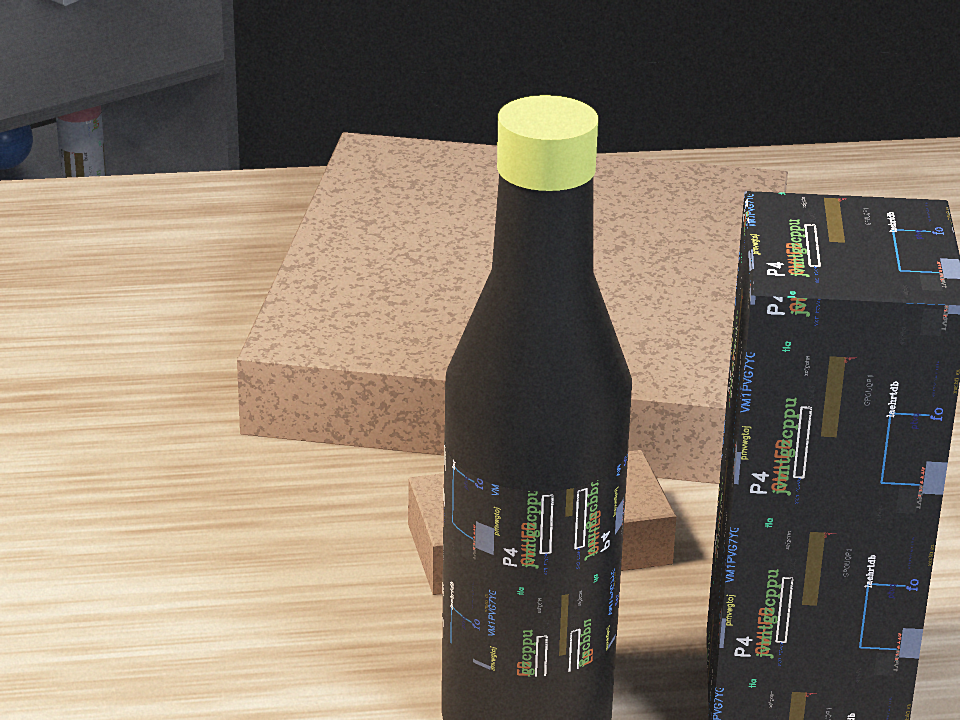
depth of the bottle at [536, 445]	740 millimeters
deeper object, the surface at [165, 157] vs the surface at [107, 614]	The surface at [165, 157]
the surface at [783, 491] observed depth	756 millimeters
